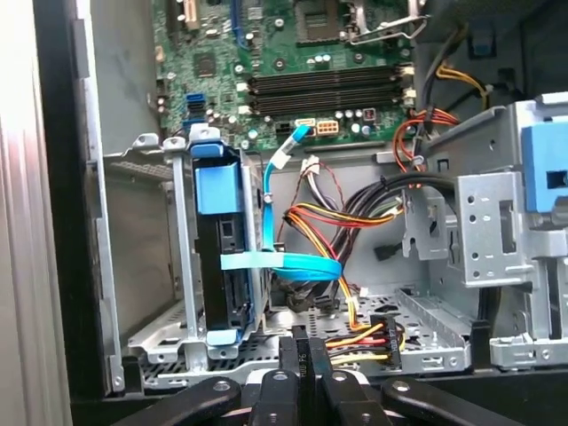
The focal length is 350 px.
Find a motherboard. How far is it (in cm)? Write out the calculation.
Location: (255, 68)
Edges: (158, 75), (409, 75)
Size in the image = 409 - 158 = 251 px
True size ≈ 23.7 cm
Depth = focal length * true size / size in the image = 350 * 23.7 / 251 = 33.0 cm
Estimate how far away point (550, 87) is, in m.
0.298
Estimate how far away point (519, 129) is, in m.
0.185
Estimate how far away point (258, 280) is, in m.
0.210
